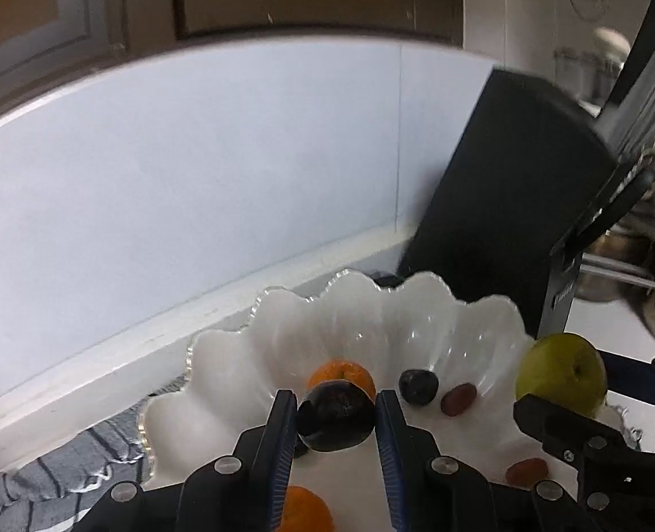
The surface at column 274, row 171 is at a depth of 264 millimetres.
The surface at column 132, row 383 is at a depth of 242 millimetres.
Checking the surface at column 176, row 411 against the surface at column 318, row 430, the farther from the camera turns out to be the surface at column 176, row 411.
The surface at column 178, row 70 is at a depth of 186 millimetres.
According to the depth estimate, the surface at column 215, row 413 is 206 millimetres from the camera.
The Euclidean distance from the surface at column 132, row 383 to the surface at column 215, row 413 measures 93 millimetres.
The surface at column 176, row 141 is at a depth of 209 millimetres.
